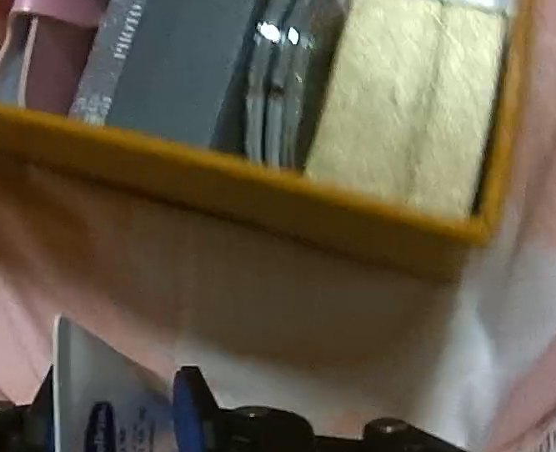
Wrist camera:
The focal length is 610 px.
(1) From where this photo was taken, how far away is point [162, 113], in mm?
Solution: 163 millimeters
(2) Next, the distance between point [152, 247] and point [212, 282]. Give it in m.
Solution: 0.025 meters
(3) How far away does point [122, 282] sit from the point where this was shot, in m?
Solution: 0.213 meters
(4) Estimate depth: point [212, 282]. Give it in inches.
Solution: 8.1 inches
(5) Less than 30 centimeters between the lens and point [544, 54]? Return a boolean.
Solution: True
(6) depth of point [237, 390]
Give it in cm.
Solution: 19.7 centimeters
